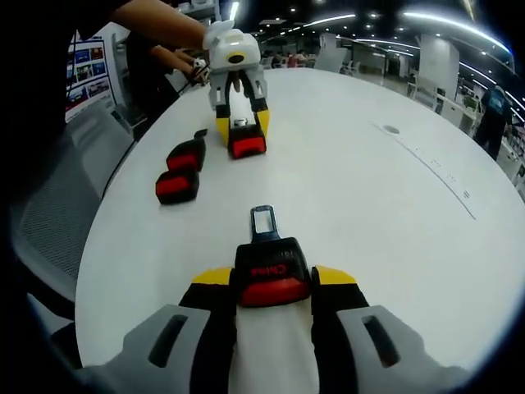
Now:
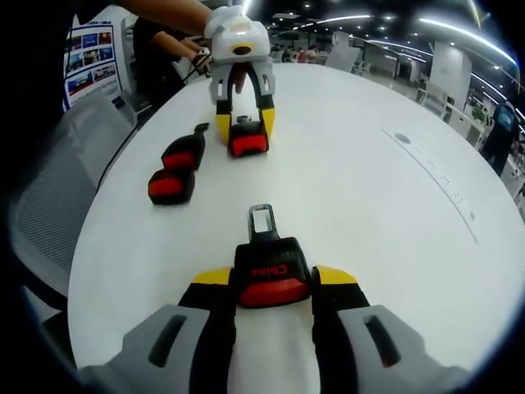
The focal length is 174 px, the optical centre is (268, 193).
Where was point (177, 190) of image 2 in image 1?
[185, 188]
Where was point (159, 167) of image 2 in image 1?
[164, 170]
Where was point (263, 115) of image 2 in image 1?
[259, 117]
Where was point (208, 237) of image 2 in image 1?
[216, 229]
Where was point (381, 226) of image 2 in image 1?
[377, 208]
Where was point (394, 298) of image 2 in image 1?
[398, 273]
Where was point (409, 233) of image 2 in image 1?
[406, 213]
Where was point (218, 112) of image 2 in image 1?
[218, 116]
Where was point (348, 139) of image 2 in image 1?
[340, 135]
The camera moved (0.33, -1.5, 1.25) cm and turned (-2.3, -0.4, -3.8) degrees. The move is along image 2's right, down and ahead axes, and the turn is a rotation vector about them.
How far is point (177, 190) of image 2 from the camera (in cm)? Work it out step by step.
In image 1: (185, 188)
Lens distortion: too large to triangulate
Depth ≈ 16.2 cm
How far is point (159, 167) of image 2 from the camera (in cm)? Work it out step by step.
In image 1: (164, 170)
Lens distortion: too large to triangulate
Depth ≈ 22.6 cm
